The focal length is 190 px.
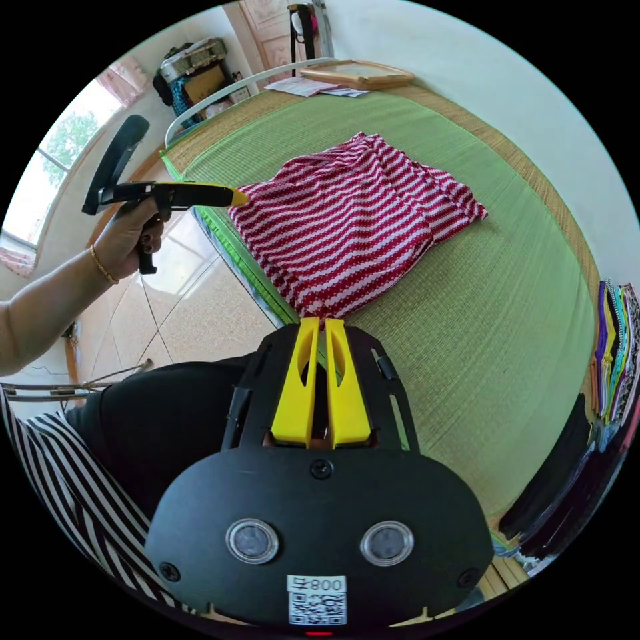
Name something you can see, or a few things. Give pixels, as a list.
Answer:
- green woven mat [507,279]

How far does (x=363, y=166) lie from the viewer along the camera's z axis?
342mm

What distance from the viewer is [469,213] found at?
30.2cm

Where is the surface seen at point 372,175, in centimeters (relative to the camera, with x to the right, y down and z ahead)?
(11.0, -34.1, 33.4)

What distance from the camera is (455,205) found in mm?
303

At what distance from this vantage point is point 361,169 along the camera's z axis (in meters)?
0.343

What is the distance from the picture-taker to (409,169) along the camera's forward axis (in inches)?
12.83

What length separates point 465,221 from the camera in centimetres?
30.8

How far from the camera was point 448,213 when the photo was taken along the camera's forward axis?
31.0cm

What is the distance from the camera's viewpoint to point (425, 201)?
1.039 ft
